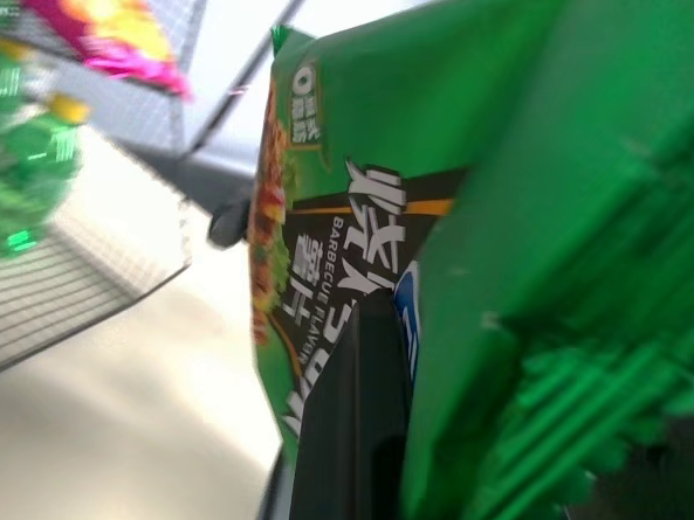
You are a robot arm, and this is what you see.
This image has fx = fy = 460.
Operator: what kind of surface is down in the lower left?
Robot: it's a plain, pale surface that looks bright and blurry.
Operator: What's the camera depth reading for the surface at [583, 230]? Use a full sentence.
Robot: The picture puts the surface at [583, 230] at a depth of 6.0 cm.
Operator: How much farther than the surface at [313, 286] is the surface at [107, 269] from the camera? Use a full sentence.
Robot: From the camera, the surface at [107, 269] is more distant than the surface at [313, 286] by 37.1 cm.
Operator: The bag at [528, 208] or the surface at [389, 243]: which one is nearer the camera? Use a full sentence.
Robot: Of the surface at [389, 243] and the bag at [528, 208], the one nearer the lens is the bag at [528, 208].
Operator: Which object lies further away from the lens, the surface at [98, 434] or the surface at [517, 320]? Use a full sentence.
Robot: Of the two, the surface at [98, 434] and the surface at [517, 320], the farther is the surface at [98, 434].
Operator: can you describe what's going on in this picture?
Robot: a shiny green snack bag with white chinese lettering fills much of the view, with a dark gripper part in front of it. over on the left there's a wire basket with a green bottle and a pink and orange packet, all out of focus. the background is bright and pale.
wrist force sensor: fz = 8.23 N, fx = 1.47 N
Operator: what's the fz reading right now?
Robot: 8.23 N
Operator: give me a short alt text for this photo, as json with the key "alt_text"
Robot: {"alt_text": "a green barbecue flavor snack bag close to the camera, with a wire basket blurred in the background"}
